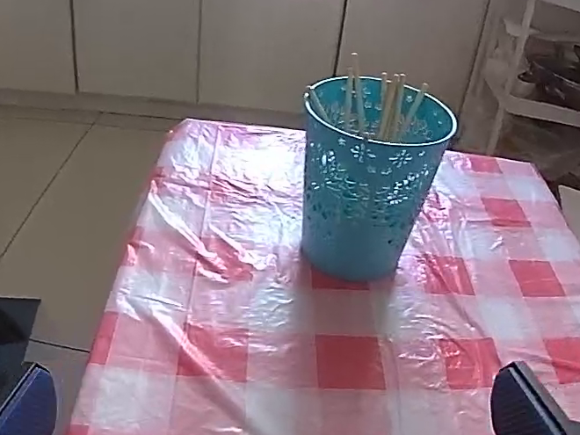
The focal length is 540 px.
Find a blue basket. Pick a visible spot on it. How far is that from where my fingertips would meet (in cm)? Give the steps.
Where the fingertips would meet: pixel (269, 356), depth ≈ 13.1 cm
Blue basket: pixel (364, 189), depth ≈ 43.3 cm
Ahead = object depth - fingertip depth = 43.3 - 13.1 = 30.2 cm
Right of the fingertips ≈ 7.6 cm
Down from the fingertips ≈ -5.6 cm
Total distance = √(ahead² + right² + down²) = √(30.2² + 7.6² + (-5.6)²) = 31.6 cm
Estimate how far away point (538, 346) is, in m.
0.451
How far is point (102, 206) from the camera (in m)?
1.231
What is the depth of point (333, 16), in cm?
131.1
